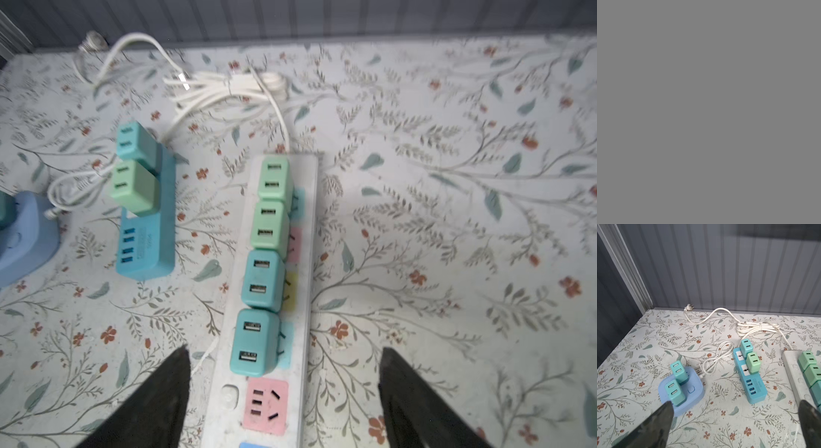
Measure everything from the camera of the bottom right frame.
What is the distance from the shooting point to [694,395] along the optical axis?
12.82 inches

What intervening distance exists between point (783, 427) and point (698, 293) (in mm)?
565

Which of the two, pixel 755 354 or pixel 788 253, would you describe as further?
pixel 788 253

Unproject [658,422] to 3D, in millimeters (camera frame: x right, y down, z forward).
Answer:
(-29, 49, 85)

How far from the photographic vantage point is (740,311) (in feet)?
2.006

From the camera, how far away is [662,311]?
2.129 ft

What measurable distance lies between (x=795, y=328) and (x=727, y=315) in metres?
0.306

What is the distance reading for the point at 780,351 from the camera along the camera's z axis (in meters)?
0.405

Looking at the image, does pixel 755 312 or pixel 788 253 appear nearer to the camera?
pixel 788 253

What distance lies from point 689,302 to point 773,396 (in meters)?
0.536

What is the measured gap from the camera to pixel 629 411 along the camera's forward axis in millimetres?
361

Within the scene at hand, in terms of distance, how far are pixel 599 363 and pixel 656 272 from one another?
0.379m

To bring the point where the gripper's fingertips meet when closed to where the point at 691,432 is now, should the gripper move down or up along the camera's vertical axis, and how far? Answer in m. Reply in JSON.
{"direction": "down", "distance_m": 0.155}

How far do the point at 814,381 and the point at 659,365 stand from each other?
0.446m

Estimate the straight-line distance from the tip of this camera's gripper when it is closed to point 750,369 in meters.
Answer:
0.249

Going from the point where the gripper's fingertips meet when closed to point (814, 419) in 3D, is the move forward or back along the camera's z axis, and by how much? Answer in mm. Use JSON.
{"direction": "back", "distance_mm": 29}

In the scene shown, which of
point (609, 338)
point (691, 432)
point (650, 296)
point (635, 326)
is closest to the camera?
point (691, 432)

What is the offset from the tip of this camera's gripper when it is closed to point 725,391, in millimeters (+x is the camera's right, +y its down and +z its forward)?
(30, 94, 256)

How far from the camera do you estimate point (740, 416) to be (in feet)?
0.983

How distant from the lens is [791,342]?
42.5 cm

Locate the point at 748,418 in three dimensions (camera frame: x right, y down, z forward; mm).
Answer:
(96, 189, 294)

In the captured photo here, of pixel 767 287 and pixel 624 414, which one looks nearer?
pixel 624 414

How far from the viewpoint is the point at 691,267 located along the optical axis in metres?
0.543

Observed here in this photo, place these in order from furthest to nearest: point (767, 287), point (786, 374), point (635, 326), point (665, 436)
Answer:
point (635, 326)
point (767, 287)
point (786, 374)
point (665, 436)

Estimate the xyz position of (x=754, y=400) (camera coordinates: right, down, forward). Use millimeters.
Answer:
(114, 150, 296)

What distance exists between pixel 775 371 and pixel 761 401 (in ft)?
0.336

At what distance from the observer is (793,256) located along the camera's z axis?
1.364ft
